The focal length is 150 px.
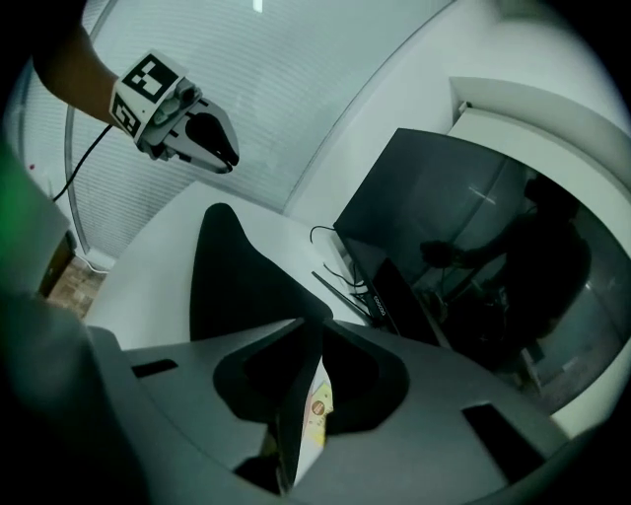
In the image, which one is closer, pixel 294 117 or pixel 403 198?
pixel 403 198

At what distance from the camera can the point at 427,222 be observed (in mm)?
239

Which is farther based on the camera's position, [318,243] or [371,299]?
[318,243]

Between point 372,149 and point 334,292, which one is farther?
point 372,149

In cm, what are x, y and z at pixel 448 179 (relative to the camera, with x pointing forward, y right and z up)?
(20.8, 24.6, 13.1)

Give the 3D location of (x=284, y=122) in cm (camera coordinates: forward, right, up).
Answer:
(39.9, -10.4, 41.6)

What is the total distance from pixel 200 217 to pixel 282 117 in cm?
39.8

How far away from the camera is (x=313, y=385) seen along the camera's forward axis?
0.639ft

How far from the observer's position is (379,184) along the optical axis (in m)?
0.364

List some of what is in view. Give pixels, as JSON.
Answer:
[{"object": "mat", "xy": [237, 276]}]

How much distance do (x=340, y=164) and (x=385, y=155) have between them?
0.723 feet

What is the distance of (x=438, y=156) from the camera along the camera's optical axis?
0.743ft

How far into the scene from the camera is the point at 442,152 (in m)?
0.218

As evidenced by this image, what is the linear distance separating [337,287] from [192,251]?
1.266 feet

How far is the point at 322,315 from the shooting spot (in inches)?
11.81

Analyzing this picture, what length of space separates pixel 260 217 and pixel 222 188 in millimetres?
188

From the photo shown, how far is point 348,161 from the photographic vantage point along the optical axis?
0.540 m

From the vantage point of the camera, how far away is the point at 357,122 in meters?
0.445
